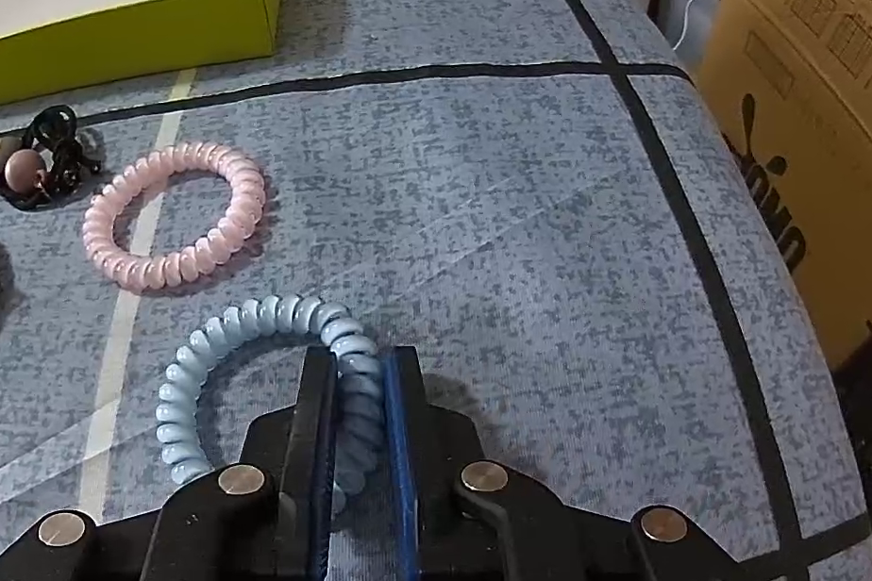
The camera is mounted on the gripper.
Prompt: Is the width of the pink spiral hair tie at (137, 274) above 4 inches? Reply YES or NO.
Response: NO

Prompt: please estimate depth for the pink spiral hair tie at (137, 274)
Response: 5.8 inches

